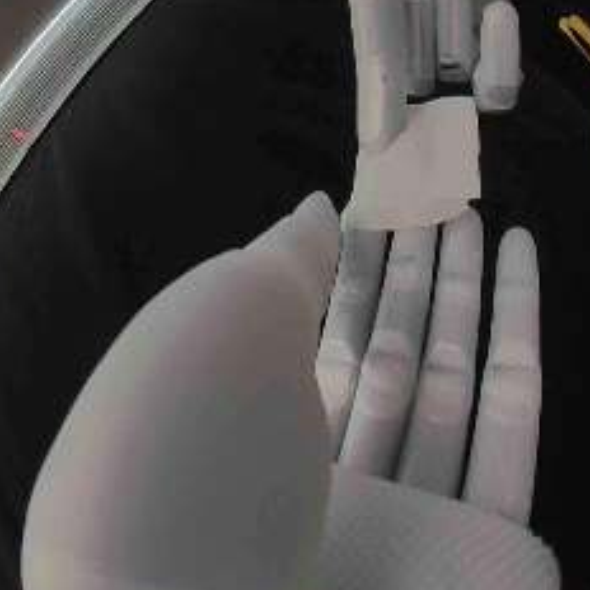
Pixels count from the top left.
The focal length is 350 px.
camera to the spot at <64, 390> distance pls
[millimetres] It's about 643 millimetres away.
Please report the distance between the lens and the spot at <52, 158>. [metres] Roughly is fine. Depth: 0.89 metres.
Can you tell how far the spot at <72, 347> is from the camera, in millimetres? Maybe 671 millimetres.
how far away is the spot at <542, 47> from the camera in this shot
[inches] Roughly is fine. It's roughly 25 inches from the lens.
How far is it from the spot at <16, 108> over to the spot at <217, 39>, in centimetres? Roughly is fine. 73 centimetres
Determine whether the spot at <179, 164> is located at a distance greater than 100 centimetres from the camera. No
